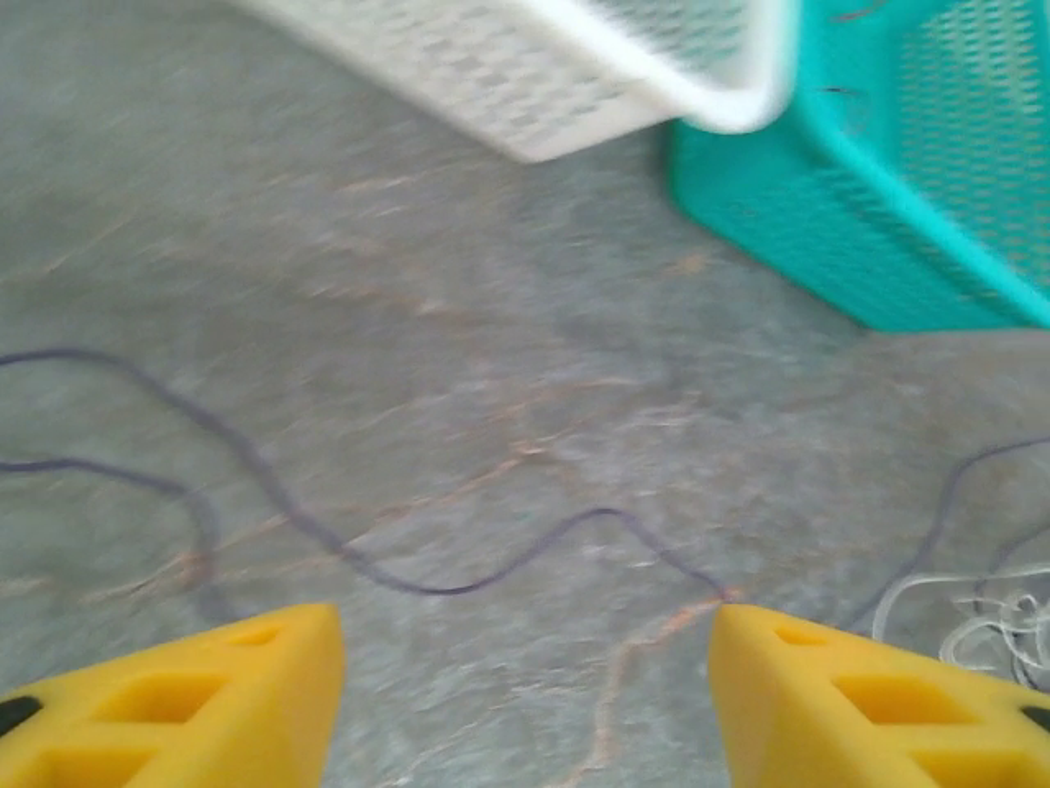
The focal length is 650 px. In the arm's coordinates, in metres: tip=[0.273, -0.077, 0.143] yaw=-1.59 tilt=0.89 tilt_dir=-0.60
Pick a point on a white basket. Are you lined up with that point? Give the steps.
White basket: pixel (542, 77)
Going straight down, the gripper lands at: (293, 600)
Gap right in the image ≈ 0.054 m
Gap up in the image ≈ 0.171 m
Image right, in the arm's axes = (cos(yaw), sin(yaw)) = (cos(-1.59), sin(-1.59)) = (-0.019, -1.000)
Image up, in the arm's axes = (-sin(yaw), cos(yaw)) = (1.000, -0.019)
Move = gap right × image right + gap up × image up = 0.054 × (-0.019, -1.000) + 0.171 × (1.000, -0.019) = (0.170, -0.057) m
Target = tip + move = (0.273, -0.077) + (0.170, -0.057) = (0.443, -0.134) m
Length of the move = √(0.170² + (-0.057)²) = 0.179 m
Lined up (within 0.02 m)? 0.179 ≥ 0.02, so no
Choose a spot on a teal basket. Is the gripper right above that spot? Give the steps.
Teal basket: pixel (894, 192)
Going straight down, the gripper lands at: (293, 600)
Gap right in the image ≈ 0.193 m
Gap up in the image ≈ 0.150 m
Image right, in the arm's axes = (cos(yaw), sin(yaw)) = (cos(-1.59), sin(-1.59)) = (-0.019, -1.000)
Image up, in the arm's axes = (-sin(yaw), cos(yaw)) = (1.000, -0.019)
Move = gap right × image right + gap up × image up = 0.193 × (-0.019, -1.000) + 0.150 × (1.000, -0.019) = (0.146, -0.196) m
Target = tip + move = (0.273, -0.077) + (0.146, -0.196) = (0.419, -0.273) m
Length of the move = √(0.146² + (-0.196)²) = 0.244 m
Lined up (within 0.02 m)? 0.244 ≥ 0.02, so no
